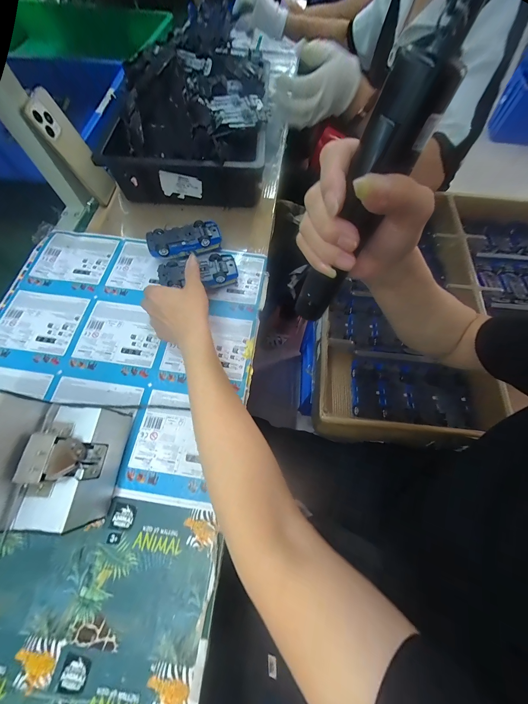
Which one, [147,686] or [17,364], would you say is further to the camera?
[17,364]

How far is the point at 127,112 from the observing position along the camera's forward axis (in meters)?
0.483

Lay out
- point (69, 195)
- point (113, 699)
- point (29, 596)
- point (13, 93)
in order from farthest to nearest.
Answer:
point (69, 195) → point (13, 93) → point (29, 596) → point (113, 699)

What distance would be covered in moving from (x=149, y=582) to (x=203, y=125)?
73.3 cm

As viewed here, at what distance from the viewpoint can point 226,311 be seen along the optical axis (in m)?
0.433

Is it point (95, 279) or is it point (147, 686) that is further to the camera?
point (95, 279)

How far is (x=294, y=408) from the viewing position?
120.6 cm

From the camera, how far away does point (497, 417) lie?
0.433 m

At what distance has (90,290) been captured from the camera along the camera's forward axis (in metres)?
0.449

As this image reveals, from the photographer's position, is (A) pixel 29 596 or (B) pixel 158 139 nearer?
(A) pixel 29 596

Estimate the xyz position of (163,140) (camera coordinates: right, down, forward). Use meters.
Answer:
(-0.186, -0.394, 0.457)

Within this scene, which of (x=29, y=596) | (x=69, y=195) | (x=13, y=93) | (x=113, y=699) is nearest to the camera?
(x=113, y=699)

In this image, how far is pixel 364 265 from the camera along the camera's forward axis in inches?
9.05

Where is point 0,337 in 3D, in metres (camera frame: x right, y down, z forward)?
(-0.439, -0.025, 0.410)

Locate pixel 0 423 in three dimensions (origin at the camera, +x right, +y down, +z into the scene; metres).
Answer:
(-0.291, 0.079, 0.271)

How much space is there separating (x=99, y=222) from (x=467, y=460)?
0.783 meters

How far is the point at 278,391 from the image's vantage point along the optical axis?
48.05 inches

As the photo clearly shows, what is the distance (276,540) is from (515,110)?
84.15 inches

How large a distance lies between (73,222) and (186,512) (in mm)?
606

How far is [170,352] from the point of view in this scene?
1.316 feet

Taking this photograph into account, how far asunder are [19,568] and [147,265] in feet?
1.525

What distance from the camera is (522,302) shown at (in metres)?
0.547

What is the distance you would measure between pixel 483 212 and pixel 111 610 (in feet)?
3.462
